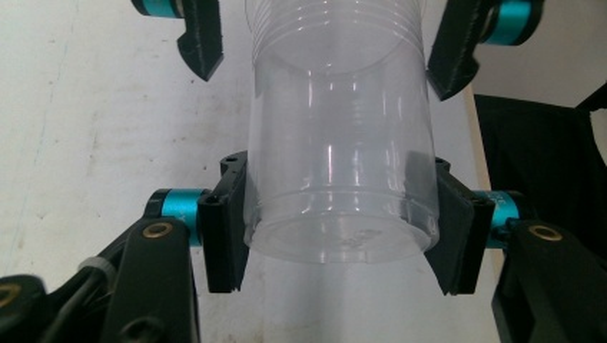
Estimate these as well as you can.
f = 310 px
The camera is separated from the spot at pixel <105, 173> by 20.8 cm.
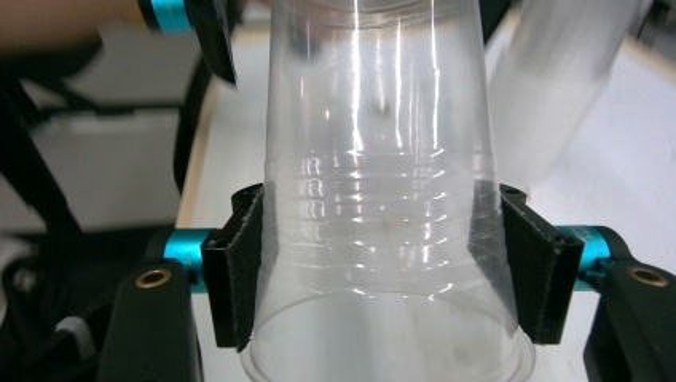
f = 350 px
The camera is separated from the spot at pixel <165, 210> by 112.3 cm.
